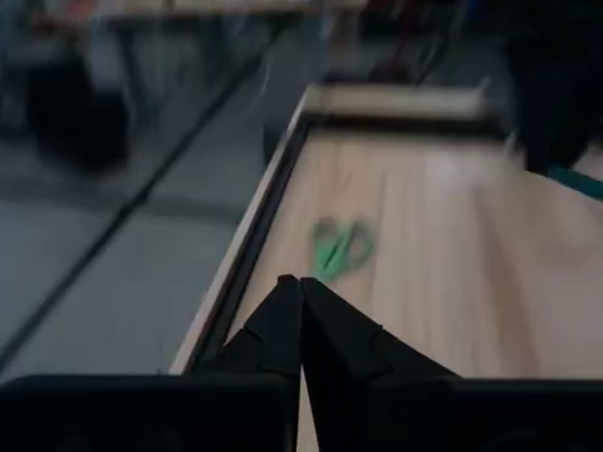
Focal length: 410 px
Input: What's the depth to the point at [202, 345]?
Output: Approx. 14.3 in.
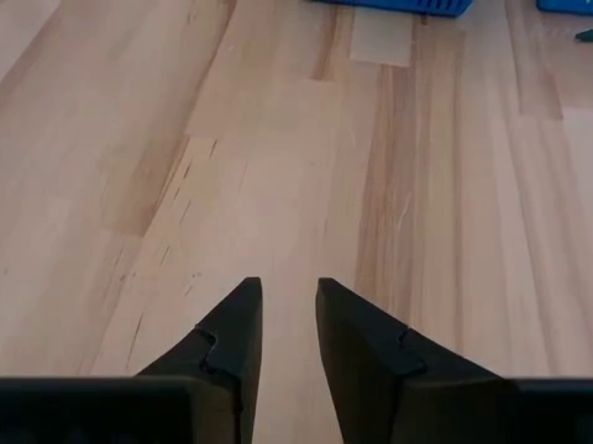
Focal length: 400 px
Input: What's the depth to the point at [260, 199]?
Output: Approx. 8.7 in.
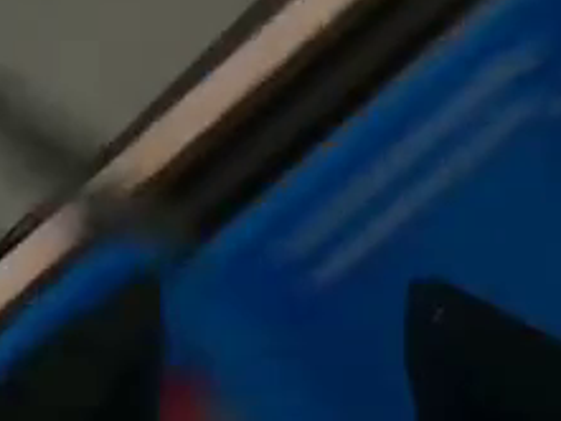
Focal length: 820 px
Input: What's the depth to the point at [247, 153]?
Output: Approx. 8.9 in.
